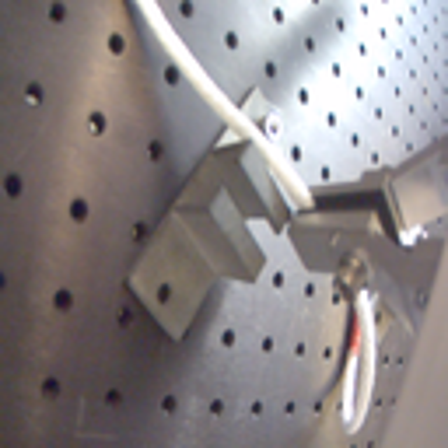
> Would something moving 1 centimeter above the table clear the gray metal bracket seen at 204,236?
no
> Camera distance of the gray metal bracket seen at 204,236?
approximately 14.0 centimeters
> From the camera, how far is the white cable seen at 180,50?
approximately 13.5 centimeters
